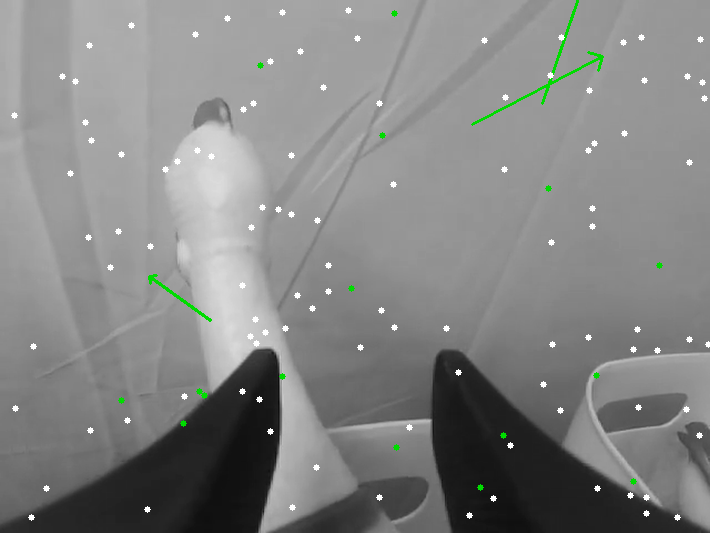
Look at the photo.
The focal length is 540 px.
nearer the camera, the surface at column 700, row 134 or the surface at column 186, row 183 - The surface at column 186, row 183
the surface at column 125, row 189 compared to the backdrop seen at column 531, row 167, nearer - The surface at column 125, row 189
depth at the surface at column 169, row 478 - 3 inches
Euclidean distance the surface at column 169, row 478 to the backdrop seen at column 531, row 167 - 13 inches
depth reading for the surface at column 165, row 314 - 14 inches
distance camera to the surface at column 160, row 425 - 15 inches
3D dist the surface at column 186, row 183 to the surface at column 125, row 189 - 4 inches
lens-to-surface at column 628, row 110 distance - 14 inches
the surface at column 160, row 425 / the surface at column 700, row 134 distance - 17 inches
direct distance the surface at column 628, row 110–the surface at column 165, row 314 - 13 inches
